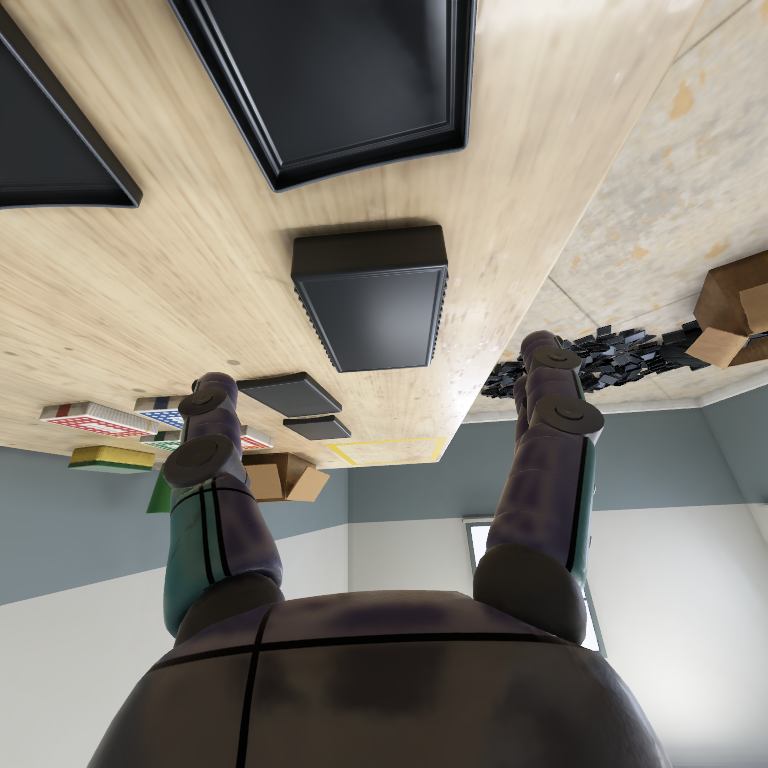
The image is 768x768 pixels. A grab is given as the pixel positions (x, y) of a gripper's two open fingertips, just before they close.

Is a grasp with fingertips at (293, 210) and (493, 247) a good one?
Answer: No

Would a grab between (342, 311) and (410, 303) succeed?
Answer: No

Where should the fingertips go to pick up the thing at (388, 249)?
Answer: [[301, 313], [452, 301]]

